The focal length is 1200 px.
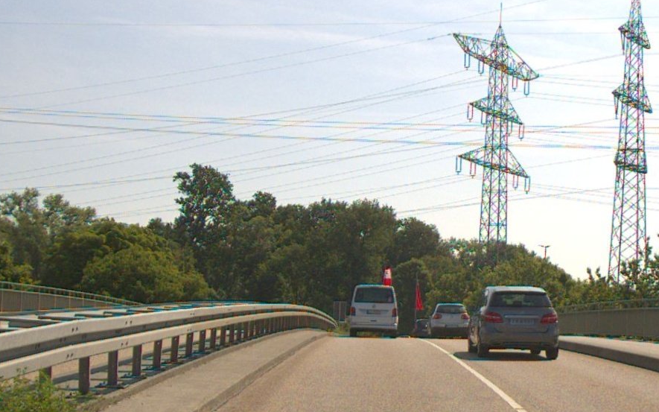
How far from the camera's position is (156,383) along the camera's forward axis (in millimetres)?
13910

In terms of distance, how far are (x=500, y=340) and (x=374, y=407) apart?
11999 millimetres

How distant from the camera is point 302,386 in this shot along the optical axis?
16.2 m

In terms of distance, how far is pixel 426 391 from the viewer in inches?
622

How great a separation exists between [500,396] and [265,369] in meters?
4.73

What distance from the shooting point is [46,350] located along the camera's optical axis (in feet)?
28.8

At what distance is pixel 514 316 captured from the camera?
25.0 m

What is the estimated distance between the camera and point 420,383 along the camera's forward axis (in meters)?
17.3

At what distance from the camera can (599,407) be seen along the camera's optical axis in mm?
14235

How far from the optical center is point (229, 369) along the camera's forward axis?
1696 cm

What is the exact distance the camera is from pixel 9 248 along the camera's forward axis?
60.6 meters

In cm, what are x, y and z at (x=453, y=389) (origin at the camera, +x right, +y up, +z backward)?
(168, -238, -1624)

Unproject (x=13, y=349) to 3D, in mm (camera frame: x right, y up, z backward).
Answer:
(-2047, -887, -7966)

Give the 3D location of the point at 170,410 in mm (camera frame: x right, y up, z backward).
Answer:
(-1502, -1839, -11447)

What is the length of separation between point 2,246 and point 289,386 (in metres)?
46.8
